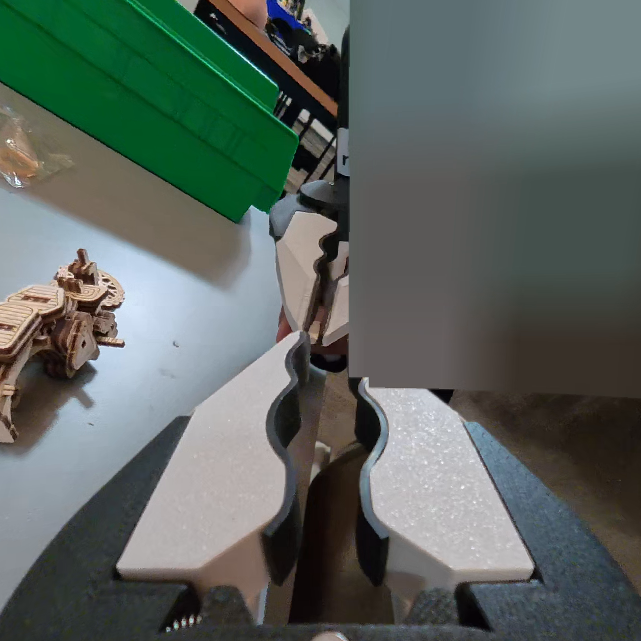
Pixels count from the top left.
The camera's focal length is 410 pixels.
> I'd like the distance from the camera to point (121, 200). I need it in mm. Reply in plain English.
It's roughly 329 millimeters from the lens.
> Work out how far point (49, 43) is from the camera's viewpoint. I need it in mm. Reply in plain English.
It's about 335 millimeters away.
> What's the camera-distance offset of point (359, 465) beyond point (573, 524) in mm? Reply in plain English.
Around 176 millimeters deeper.
